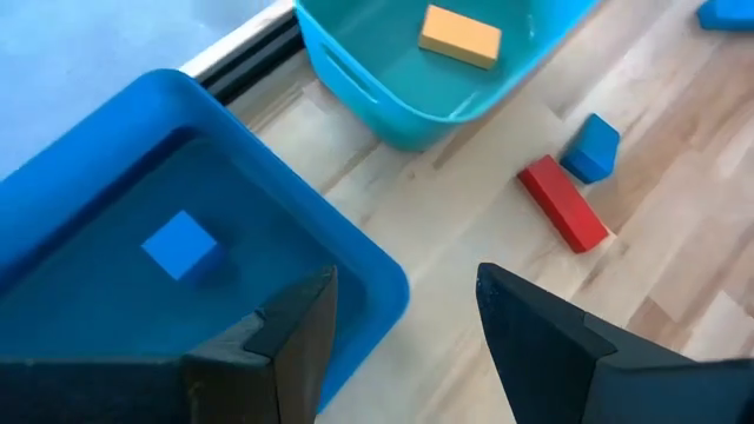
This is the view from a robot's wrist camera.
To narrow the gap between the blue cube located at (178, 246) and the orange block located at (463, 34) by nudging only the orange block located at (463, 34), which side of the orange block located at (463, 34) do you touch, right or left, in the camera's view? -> right
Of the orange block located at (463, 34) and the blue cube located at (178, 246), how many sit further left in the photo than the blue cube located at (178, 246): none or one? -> none
